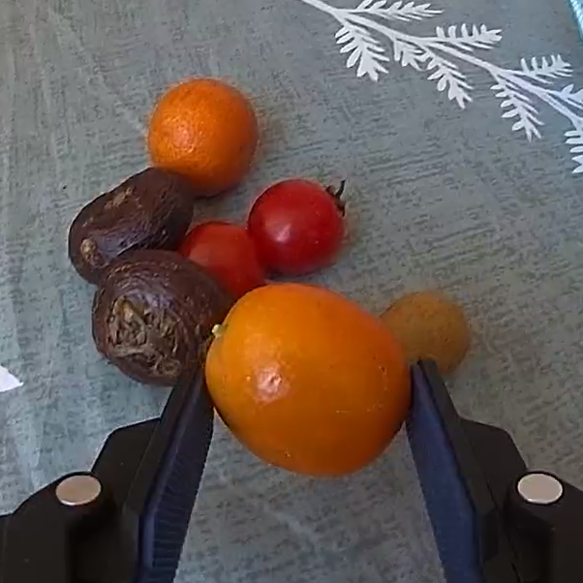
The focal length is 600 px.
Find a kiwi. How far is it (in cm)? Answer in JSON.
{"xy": [145, 211], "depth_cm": 16.2}
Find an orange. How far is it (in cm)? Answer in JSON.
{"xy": [306, 378], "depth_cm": 10.2}
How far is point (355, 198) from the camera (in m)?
0.21
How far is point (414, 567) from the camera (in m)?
0.13
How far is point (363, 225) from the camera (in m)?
0.20
